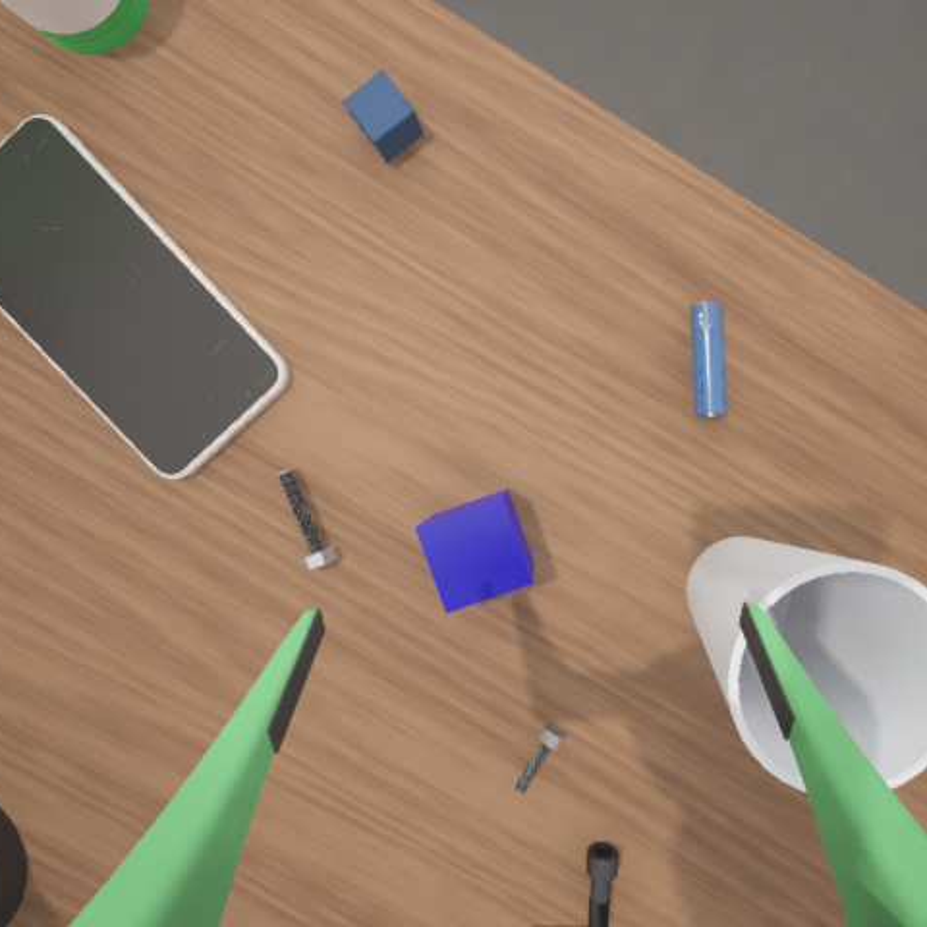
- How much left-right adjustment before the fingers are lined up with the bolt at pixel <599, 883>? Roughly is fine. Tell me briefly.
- 3cm to the right, approximately.
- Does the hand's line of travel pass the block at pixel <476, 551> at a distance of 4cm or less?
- no
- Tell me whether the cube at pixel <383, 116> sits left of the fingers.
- yes
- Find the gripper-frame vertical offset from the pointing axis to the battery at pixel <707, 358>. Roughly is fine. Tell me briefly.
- Shift 1cm up to line up.
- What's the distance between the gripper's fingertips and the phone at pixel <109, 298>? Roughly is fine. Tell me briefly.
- 26cm away.
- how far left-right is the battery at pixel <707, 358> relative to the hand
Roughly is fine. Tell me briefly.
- From here, 8cm to the right.
